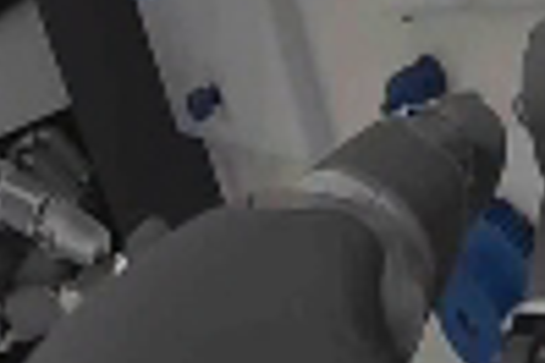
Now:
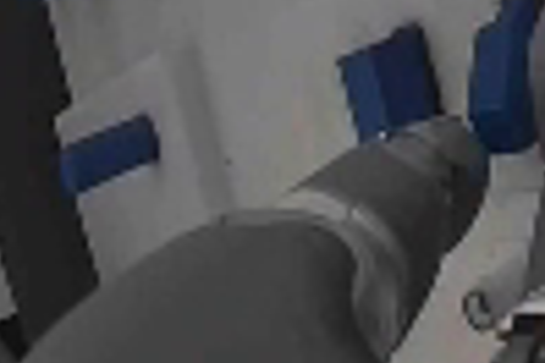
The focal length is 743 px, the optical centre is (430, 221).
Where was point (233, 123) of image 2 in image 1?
out of view
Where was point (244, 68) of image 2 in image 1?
out of view
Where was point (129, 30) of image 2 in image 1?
out of view
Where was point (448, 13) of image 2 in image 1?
out of view
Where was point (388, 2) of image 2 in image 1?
out of view
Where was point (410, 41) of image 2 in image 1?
out of view
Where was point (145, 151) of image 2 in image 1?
out of view
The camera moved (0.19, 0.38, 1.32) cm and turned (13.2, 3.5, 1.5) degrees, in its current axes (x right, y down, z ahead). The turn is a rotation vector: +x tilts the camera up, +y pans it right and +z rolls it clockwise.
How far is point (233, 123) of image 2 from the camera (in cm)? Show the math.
In image 1: out of view, so can't triangulate
Estimated depth ≈ 25.0 cm
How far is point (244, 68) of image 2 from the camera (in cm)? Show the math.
In image 1: out of view, so can't triangulate
Estimated depth ≈ 23.6 cm
